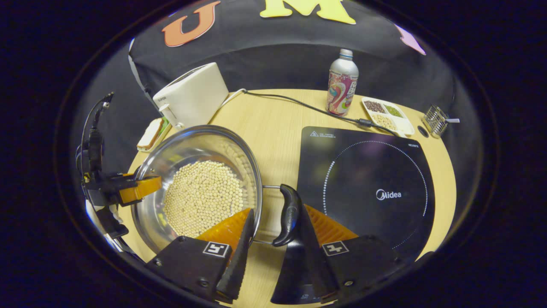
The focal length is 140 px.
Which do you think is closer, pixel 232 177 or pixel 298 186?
pixel 298 186

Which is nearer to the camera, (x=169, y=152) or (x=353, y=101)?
(x=169, y=152)

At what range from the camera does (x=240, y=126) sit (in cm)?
33.5

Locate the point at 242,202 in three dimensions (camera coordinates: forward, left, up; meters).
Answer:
(0.193, 0.048, -0.077)

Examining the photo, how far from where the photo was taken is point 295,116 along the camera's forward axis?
0.336 metres

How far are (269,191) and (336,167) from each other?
0.378ft

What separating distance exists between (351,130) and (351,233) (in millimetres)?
208

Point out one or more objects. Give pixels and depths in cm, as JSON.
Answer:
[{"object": "pot", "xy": [201, 188], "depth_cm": 21.6}, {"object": "induction cooktop", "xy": [367, 188], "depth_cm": 15.4}]

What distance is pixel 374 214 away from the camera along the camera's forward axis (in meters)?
0.129

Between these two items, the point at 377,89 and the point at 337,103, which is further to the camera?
the point at 377,89

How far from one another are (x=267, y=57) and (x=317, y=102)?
0.300 metres

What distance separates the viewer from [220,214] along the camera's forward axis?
18.7 centimetres

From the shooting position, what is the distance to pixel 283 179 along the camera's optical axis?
0.777 ft

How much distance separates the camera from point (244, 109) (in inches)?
15.03

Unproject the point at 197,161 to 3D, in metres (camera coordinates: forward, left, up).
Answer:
(0.243, 0.152, -0.008)

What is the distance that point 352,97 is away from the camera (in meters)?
0.265

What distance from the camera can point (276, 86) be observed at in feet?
1.706

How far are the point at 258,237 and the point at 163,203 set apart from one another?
21.0 centimetres
